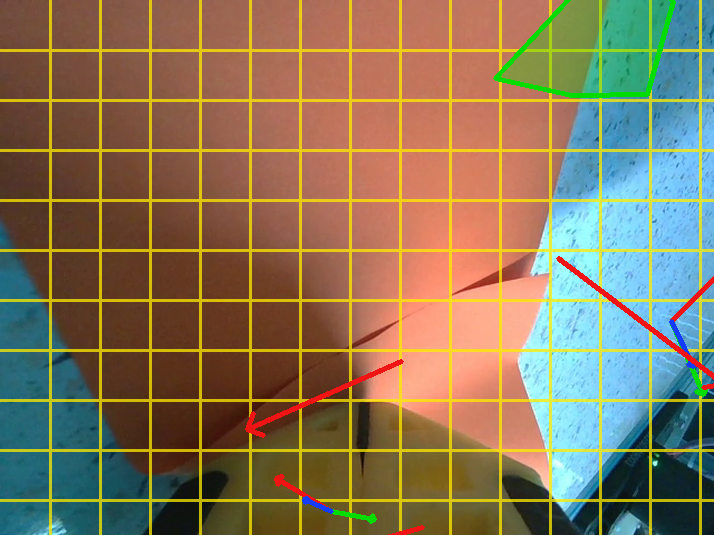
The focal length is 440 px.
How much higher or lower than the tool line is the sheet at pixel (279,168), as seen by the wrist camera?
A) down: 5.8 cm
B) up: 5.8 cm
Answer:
B
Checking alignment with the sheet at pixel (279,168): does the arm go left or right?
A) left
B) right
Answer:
A
